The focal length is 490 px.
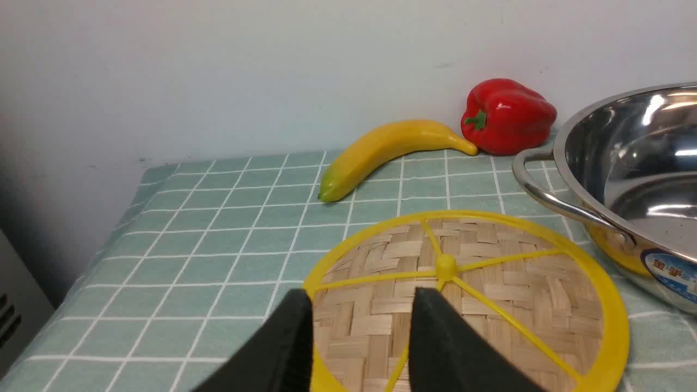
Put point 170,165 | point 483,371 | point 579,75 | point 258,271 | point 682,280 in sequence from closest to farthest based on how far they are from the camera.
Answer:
point 483,371 → point 682,280 → point 258,271 → point 579,75 → point 170,165

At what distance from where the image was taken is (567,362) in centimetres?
28.3

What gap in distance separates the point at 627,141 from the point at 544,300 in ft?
0.686

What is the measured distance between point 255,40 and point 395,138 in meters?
0.187

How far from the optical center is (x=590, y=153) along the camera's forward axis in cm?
41.9

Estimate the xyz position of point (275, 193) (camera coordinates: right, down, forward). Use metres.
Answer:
(-0.082, -0.009, 0.530)

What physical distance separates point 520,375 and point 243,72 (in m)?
0.534

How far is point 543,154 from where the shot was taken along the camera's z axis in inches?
14.99

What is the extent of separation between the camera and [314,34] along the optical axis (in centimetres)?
52.9

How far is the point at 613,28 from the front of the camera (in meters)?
0.502

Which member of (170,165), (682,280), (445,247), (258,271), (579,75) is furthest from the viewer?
(170,165)

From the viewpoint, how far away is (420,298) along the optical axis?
108mm

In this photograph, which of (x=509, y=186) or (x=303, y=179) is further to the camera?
(x=303, y=179)

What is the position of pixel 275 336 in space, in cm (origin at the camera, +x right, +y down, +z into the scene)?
(-1.4, 2.5, 9.1)

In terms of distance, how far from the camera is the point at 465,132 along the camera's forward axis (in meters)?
0.542

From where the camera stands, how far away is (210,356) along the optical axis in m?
0.351

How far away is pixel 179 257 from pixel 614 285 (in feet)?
1.189

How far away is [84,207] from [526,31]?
24.19 inches

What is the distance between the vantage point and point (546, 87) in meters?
0.543

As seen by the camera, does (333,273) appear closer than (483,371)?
No

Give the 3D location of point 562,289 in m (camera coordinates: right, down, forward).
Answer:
(0.138, 0.057, 0.323)

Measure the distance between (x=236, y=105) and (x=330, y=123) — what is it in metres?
0.114

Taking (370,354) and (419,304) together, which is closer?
(419,304)
